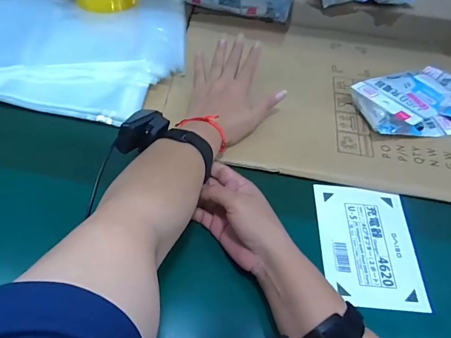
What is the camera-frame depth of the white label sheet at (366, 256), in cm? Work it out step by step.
Edge pixels: (314, 185), (430, 312)
Physical span parallel to the image plane ≈ 20.3 cm
Span in the image = √((430 − 314)² + (312 − 185)²) = 172 px
Focal length ≈ 350 px
Depth = focal length × physical span / span in the image = 350 × 20.3 / 172 = 41.3 cm
